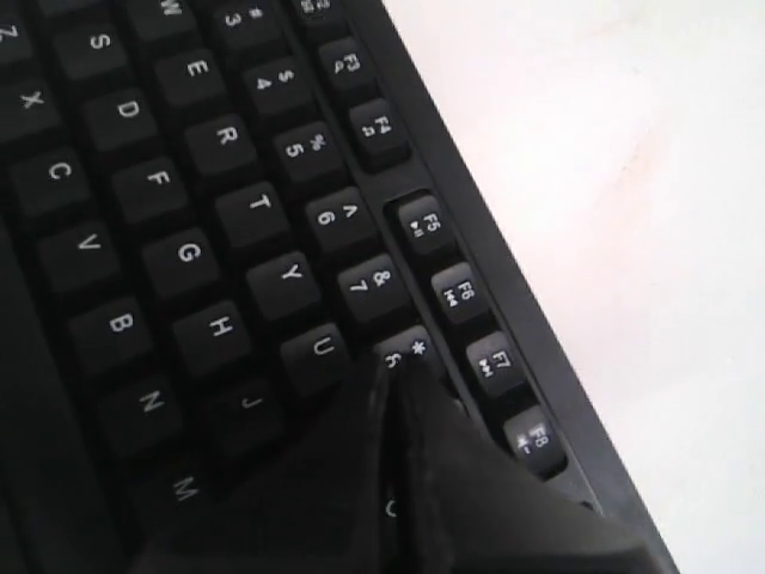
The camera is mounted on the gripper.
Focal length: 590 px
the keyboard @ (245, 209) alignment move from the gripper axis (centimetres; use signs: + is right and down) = -3.3, -3.7
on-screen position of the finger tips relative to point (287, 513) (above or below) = above
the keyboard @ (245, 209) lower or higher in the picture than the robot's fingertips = higher
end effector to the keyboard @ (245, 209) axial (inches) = 1.4
